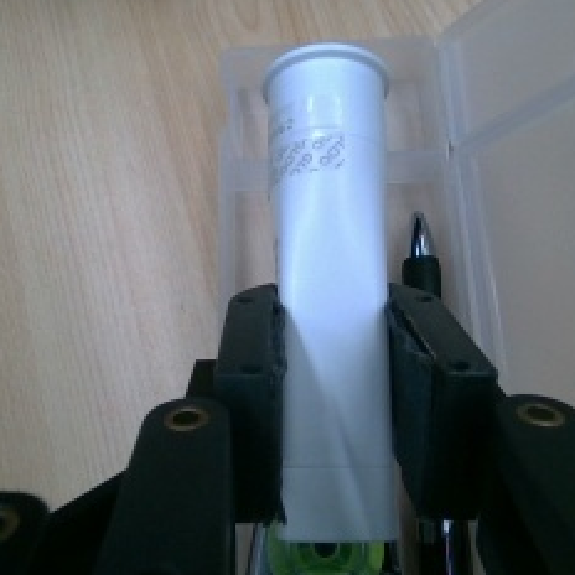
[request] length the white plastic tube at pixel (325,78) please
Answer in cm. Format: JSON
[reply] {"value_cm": 9.1}
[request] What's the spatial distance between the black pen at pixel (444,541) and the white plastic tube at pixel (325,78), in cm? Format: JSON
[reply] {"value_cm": 11.2}
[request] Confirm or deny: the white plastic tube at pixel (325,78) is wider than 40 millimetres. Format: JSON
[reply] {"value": false}
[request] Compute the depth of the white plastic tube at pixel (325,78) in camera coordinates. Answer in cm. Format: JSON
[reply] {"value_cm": 10.6}
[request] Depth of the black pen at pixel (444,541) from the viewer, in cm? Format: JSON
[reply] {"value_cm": 13.3}
